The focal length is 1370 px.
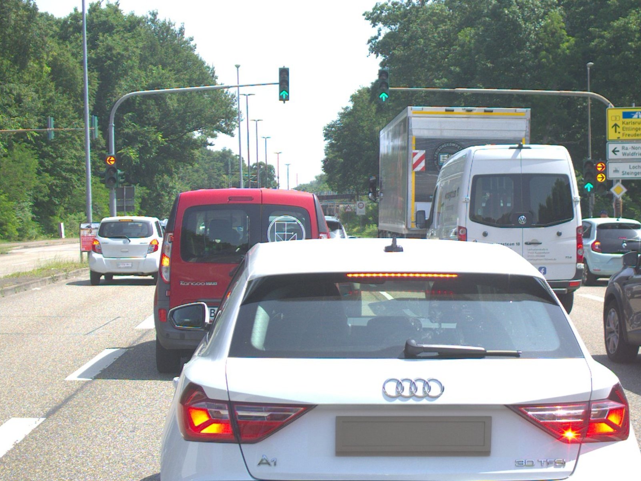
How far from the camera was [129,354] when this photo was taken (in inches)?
593

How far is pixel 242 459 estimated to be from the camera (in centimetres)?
451

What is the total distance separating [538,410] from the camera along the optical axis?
4475 millimetres

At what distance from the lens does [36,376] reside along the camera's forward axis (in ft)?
42.7

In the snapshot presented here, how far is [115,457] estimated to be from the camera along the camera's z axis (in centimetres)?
870

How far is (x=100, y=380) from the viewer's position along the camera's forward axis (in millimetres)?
12705

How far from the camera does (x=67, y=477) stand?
7974 mm

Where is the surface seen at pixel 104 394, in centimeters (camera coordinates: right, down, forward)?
(-184, 130, 1168)

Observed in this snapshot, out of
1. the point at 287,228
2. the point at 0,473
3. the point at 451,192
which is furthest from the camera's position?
the point at 451,192

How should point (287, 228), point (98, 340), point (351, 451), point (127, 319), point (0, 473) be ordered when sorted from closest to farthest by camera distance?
point (351, 451)
point (0, 473)
point (287, 228)
point (98, 340)
point (127, 319)

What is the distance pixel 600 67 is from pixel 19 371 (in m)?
66.9

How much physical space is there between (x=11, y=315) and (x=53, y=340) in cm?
425

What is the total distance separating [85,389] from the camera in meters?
12.0

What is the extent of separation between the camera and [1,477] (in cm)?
804

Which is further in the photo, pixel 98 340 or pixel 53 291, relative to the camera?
pixel 53 291

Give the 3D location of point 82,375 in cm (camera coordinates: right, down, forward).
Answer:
(-225, 127, 1298)

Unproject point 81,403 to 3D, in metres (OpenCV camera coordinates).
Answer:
(-1.93, 1.30, 11.08)

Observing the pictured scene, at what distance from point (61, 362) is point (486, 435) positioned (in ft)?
33.2

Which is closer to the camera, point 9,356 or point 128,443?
point 128,443

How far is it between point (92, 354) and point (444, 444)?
10.9m

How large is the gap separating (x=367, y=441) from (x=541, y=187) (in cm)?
1995

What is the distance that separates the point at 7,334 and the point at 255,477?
44.5ft

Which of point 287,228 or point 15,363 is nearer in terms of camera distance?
point 287,228
